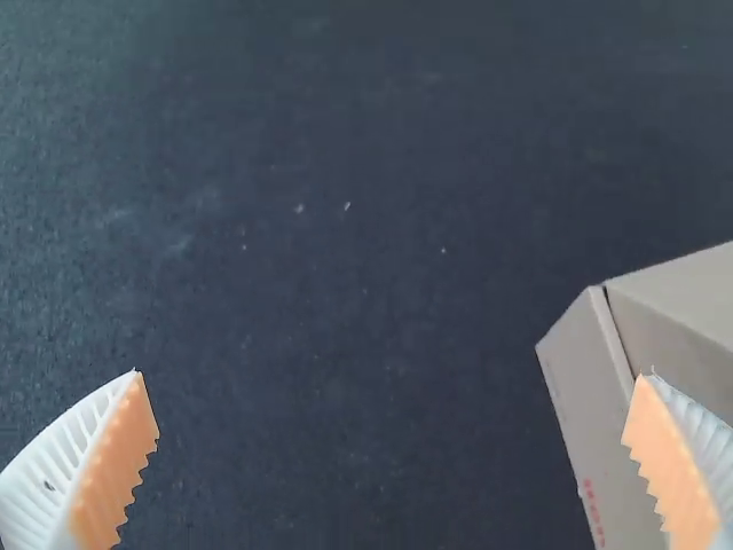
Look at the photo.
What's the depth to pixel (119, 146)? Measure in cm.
34.5 centimetres
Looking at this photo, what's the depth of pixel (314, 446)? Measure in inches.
11.7 inches
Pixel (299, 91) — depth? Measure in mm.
362 millimetres
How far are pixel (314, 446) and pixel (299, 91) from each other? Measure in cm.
20.6 centimetres
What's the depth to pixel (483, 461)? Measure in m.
0.299 metres
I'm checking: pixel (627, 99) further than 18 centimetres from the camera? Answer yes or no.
yes
